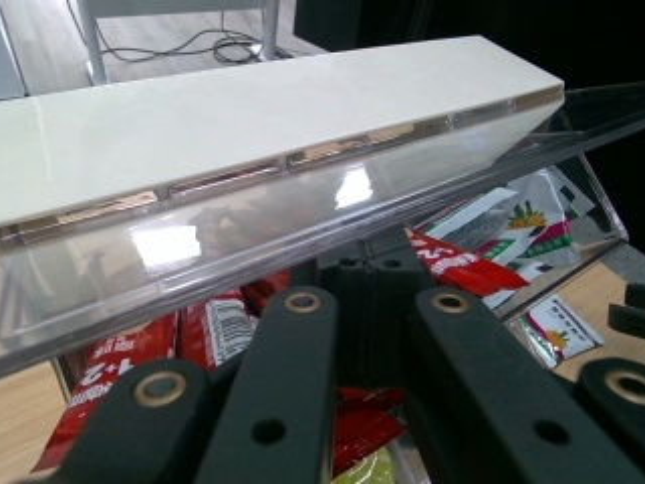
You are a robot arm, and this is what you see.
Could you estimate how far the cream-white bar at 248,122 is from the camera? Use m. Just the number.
0.165
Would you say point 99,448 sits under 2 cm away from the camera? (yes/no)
no
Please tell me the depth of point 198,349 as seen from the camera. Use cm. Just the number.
12.4
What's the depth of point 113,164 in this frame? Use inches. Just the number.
5.4
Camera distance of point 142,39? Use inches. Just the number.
81.4
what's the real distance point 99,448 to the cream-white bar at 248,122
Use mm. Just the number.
135
